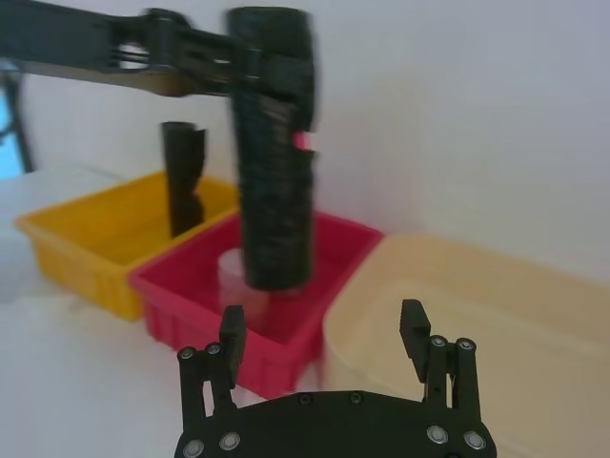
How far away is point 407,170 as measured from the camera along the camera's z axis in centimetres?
45.0

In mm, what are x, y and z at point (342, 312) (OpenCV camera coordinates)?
(35, 79, 352)

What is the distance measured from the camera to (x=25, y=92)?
0.724 meters

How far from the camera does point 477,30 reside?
1.203 feet

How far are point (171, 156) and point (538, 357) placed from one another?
47.3 cm

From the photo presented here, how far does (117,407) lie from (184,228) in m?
0.251

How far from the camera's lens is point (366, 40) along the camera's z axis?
416 millimetres

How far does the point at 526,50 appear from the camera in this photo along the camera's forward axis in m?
0.356

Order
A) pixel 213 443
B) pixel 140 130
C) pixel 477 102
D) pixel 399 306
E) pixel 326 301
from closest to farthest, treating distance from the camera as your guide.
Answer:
pixel 213 443, pixel 326 301, pixel 477 102, pixel 399 306, pixel 140 130

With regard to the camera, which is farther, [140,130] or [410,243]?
[140,130]

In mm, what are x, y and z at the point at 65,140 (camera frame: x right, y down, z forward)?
(-464, -169, 720)

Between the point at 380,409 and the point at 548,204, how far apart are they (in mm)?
382

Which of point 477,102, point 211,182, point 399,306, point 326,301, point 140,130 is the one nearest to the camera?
point 326,301

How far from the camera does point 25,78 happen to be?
708 mm

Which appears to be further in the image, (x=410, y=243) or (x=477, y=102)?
(x=410, y=243)

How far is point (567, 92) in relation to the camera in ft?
1.162

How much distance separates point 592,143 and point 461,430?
37.7cm

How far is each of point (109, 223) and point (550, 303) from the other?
0.557 meters

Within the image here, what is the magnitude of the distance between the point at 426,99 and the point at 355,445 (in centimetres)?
38.9

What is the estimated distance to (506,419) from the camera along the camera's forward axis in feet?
1.076

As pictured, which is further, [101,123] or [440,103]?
[101,123]

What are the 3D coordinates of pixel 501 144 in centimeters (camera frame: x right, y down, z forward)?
(20.8, -8.9, 39.5)

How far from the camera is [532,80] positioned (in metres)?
0.363
